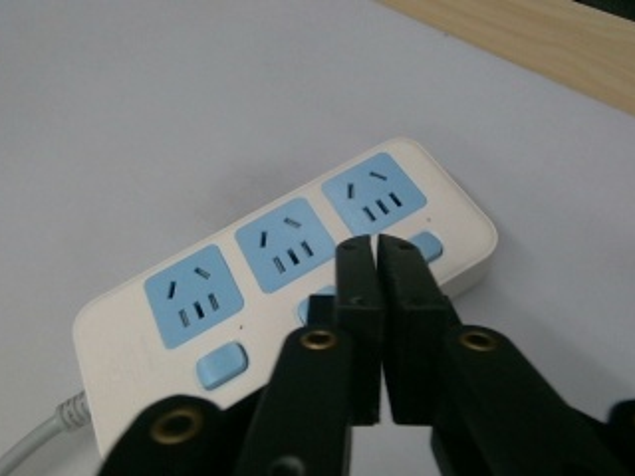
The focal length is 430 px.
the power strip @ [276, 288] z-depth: 16.8 centimeters
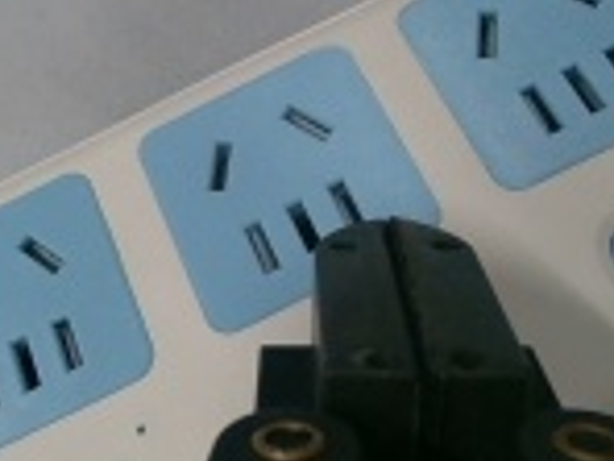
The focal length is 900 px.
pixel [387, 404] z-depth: 7.4 centimeters
